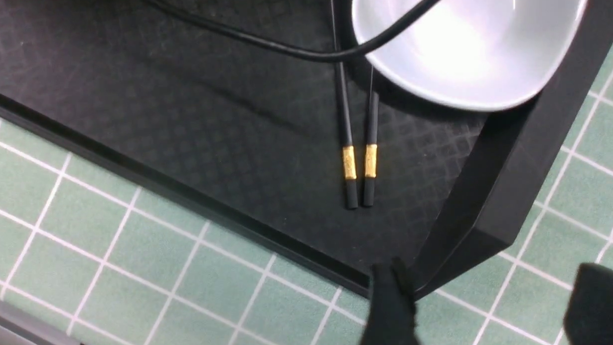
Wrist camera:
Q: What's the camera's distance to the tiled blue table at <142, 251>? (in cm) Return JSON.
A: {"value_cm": 29.5}
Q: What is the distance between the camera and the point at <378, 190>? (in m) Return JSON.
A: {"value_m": 0.292}
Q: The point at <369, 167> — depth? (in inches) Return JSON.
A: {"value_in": 11.3}
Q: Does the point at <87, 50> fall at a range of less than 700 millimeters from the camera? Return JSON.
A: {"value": true}
